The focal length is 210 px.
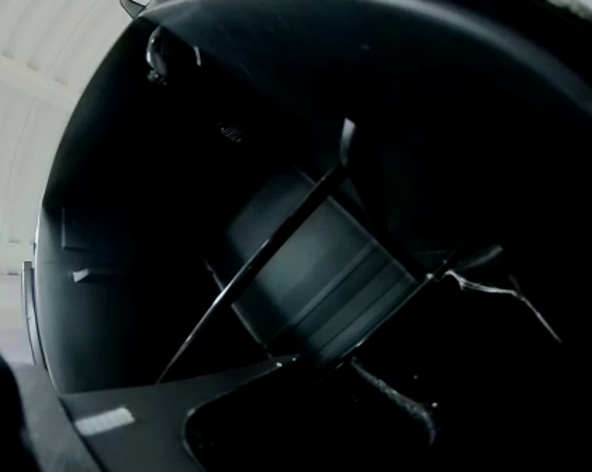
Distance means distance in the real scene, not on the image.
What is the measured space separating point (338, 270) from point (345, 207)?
0.10m

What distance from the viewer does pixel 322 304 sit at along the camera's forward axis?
333 millimetres

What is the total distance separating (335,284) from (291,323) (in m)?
0.11

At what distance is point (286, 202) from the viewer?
15.34 inches

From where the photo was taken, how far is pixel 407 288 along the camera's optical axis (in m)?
0.28

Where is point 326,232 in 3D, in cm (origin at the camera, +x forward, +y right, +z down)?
(34.7, 5.1, -0.6)

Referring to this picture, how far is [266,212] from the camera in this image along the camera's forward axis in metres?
0.41

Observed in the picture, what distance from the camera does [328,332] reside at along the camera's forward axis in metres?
0.32

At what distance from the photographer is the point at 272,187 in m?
0.41

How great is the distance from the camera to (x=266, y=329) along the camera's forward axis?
0.37 m

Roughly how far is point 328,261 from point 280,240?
9.10 inches

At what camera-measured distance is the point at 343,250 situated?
1.083 ft

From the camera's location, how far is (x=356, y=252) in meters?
0.32

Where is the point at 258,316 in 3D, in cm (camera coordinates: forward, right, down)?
(37.7, -7.3, 14.8)

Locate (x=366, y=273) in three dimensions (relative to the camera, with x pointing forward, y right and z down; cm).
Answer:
(30.9, 10.8, 5.7)
